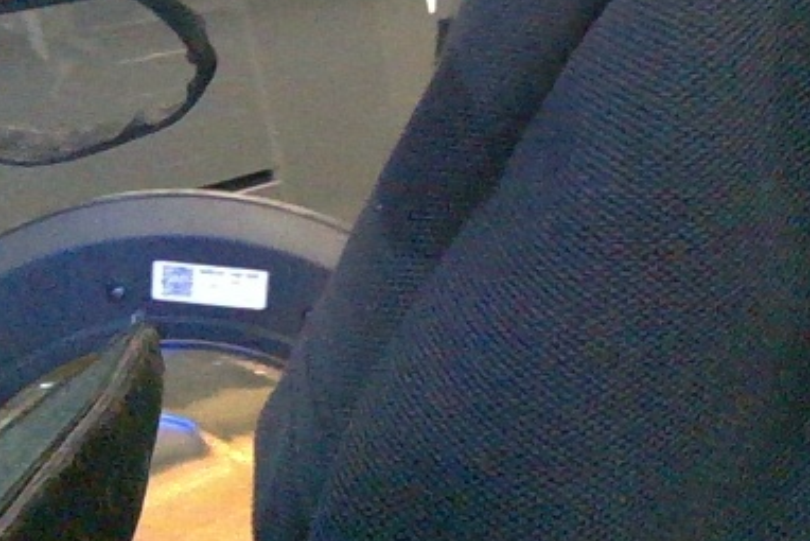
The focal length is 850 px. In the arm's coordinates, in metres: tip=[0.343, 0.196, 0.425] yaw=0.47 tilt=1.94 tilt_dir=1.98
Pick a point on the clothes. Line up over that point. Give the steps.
Clothes: at (671, 268)
Going straight down, the gripper lands at: (482, 337)
Offset right in the image ≈ 0.019 m
Offset up in the image ≈ -0.016 m, after correcting for the viewing angle (in raw pixels, the point is above the landing spot)
Image right, in the arm's axes = (cos(yaw), sin(yaw)) = (cos(0.47), sin(0.47)) = (0.892, 0.453)
Image up, in the arm's axes = (-sin(yaw), cos(yaw)) = (-0.453, 0.892)
Move = offset right × image right + offset up × image up = 0.019 × (0.892, 0.453) + (-0.016) × (-0.453, 0.892) = (0.024, -0.006) m
Target = tip + move = (0.343, 0.196) + (0.024, -0.006) = (0.367, 0.190) m
Length of the move = √(0.024² + (-0.006)²) = 0.025 m
Lined up before moving (within 0.02 m)? 0.025 ≥ 0.02, so no
